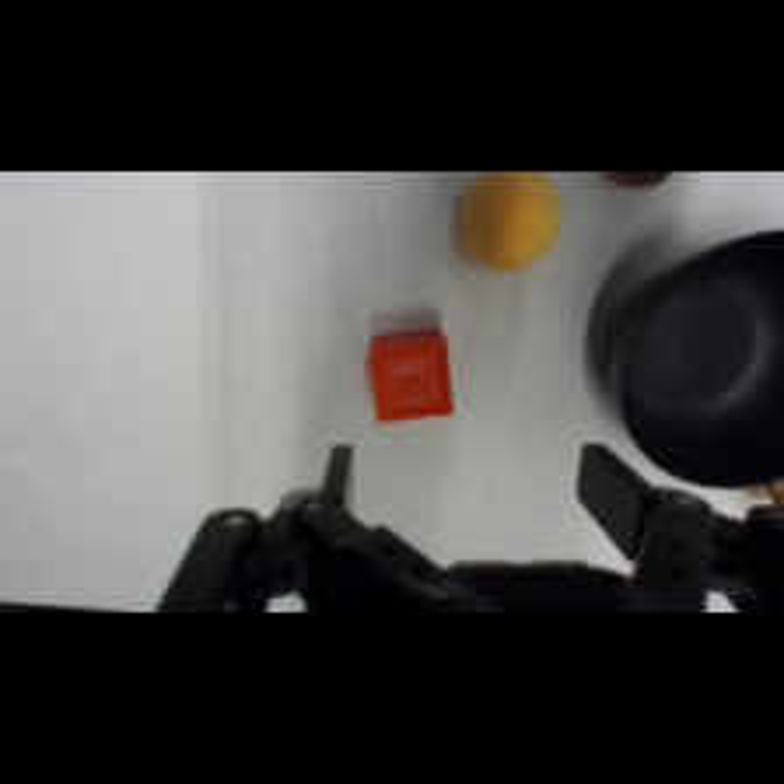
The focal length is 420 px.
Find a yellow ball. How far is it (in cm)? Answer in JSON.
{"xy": [509, 218], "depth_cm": 26.1}
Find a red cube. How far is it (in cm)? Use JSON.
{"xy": [411, 376], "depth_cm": 29.6}
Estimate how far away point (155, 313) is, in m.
0.339
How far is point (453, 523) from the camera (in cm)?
38.9
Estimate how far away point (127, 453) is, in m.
0.376
